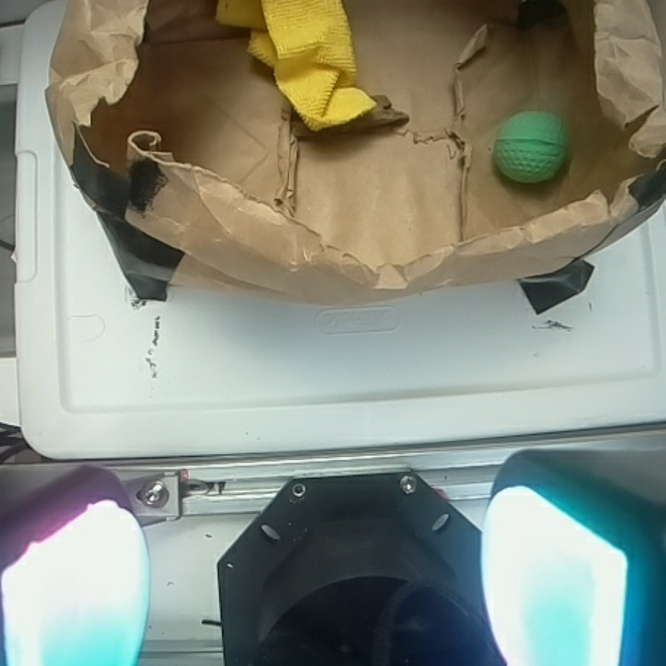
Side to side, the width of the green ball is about 38 mm.
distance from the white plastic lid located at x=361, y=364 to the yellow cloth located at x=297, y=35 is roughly 180 mm
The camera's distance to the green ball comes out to 251 mm.
